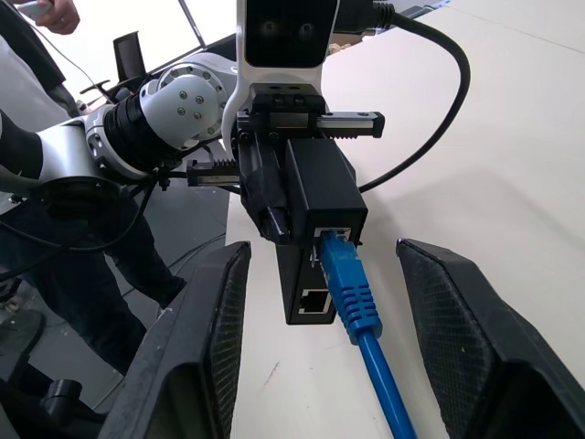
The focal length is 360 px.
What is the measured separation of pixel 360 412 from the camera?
0.190 metres

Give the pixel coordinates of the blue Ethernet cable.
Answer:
(353, 291)

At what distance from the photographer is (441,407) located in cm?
7.6

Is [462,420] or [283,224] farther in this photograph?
[283,224]

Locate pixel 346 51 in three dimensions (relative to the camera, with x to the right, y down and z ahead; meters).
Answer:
(0.097, -0.274, 0.588)

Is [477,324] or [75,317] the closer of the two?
[477,324]

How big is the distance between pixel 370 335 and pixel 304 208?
43 millimetres

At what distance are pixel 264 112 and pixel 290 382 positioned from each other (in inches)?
6.18

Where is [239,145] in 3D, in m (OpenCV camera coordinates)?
(-0.021, -0.032, 0.159)

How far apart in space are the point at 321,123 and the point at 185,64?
0.134 meters

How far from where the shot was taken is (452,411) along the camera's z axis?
7.1cm

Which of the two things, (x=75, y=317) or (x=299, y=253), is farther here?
(x=75, y=317)

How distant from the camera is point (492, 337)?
0.060m

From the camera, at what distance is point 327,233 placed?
117 mm

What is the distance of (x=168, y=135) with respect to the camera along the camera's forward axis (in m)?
0.267

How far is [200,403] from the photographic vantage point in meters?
0.062

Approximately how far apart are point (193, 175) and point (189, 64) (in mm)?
97

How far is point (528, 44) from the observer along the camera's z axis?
393 mm
